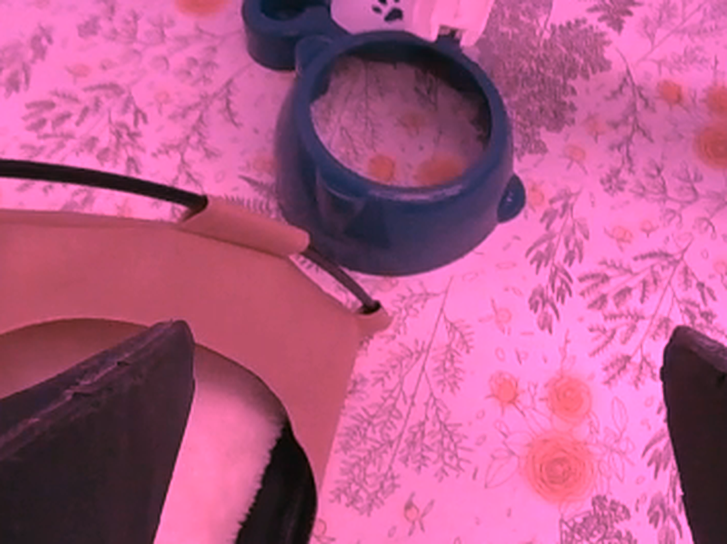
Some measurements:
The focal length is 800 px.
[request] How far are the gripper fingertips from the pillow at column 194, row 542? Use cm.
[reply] 25.8 cm
